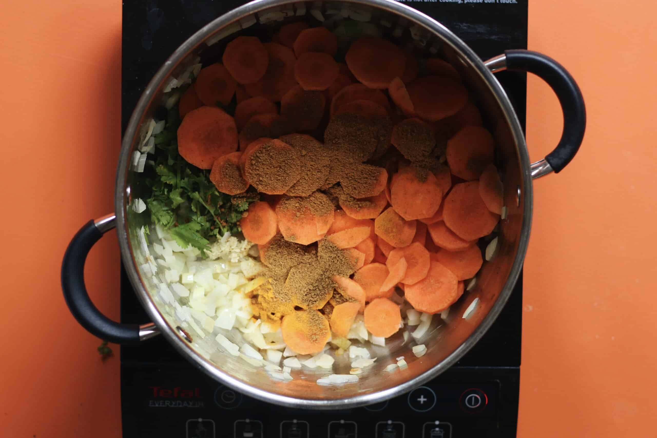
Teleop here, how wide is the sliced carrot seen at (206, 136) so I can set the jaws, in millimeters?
41mm
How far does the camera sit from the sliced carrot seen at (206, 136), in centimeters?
39.8cm
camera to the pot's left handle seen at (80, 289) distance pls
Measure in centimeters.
36.3cm
